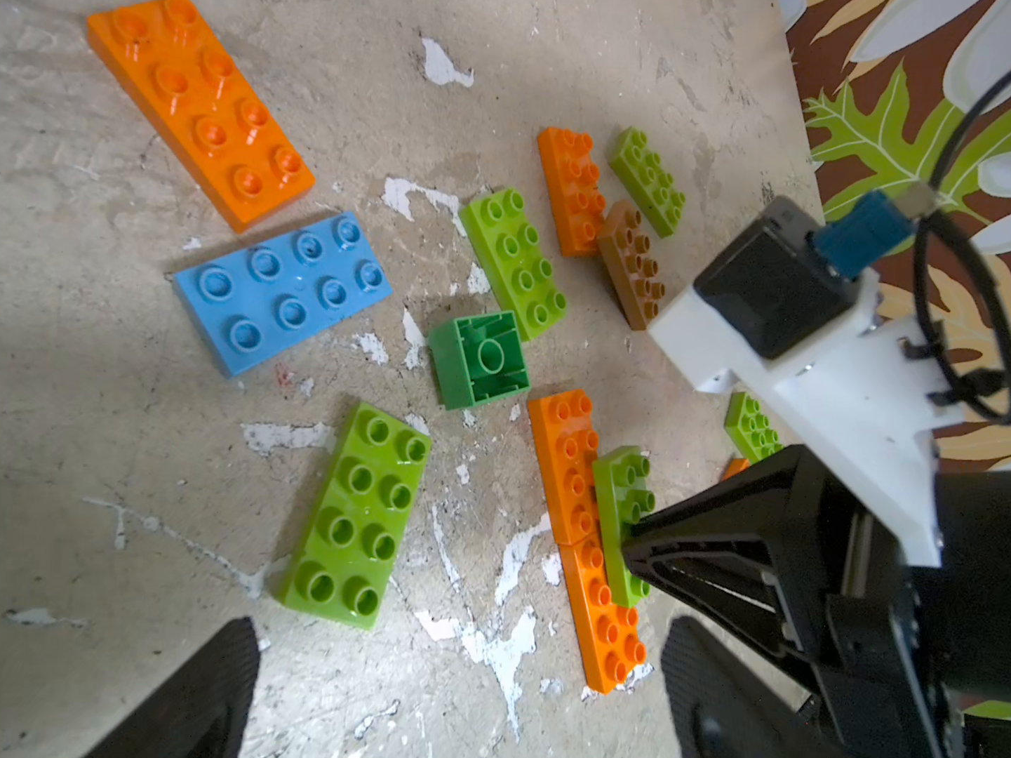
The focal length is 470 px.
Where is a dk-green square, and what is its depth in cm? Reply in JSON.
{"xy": [481, 363], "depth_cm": 18.1}
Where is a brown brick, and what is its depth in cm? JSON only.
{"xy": [628, 264], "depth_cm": 25.6}
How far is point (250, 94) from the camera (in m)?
0.155
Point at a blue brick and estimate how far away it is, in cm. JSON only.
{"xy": [285, 293], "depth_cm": 15.2}
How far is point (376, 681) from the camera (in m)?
0.162
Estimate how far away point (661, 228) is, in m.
0.313
